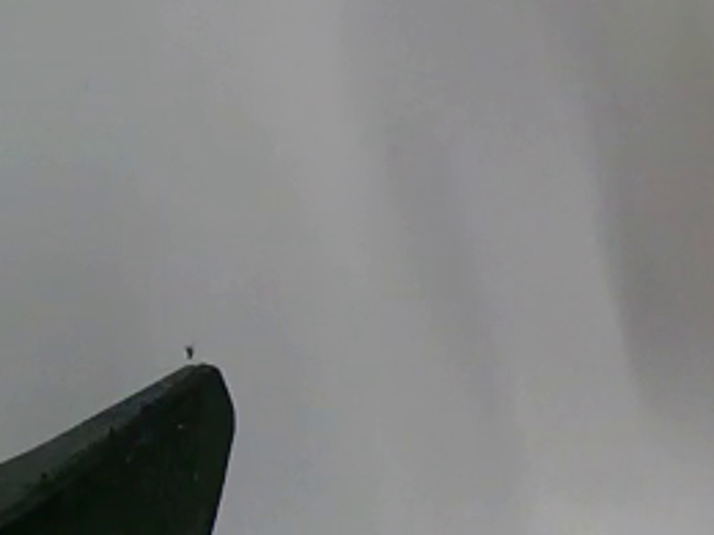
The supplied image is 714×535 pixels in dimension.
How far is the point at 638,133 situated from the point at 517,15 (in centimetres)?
6.9

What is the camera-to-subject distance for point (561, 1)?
434mm

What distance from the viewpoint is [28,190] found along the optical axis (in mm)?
337

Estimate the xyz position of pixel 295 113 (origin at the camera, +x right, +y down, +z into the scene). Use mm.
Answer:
(-20, -52, 376)

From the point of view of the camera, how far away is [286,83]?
0.38 m

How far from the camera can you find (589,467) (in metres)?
0.37

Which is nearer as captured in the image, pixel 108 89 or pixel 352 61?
pixel 108 89

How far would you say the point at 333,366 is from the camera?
13.85 inches

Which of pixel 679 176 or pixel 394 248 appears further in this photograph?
pixel 679 176

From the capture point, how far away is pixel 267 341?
0.35m

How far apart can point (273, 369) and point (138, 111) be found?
9.2cm

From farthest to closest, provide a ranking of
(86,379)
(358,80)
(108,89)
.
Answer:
(358,80) > (108,89) > (86,379)

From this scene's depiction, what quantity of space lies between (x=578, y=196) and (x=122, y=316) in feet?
0.57

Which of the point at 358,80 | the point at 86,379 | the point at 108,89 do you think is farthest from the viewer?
the point at 358,80

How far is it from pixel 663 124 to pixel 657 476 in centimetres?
14.8

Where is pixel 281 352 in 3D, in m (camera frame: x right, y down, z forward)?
(-0.023, 0.027, 0.348)

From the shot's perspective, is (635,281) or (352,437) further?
(635,281)

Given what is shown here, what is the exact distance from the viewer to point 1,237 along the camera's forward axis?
330mm

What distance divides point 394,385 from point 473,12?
0.15m

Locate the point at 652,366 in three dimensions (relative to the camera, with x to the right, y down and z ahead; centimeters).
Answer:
(11.1, 3.8, 39.5)

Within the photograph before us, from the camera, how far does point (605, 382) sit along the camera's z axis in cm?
38.5

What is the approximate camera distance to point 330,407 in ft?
1.14

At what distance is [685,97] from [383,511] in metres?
0.22
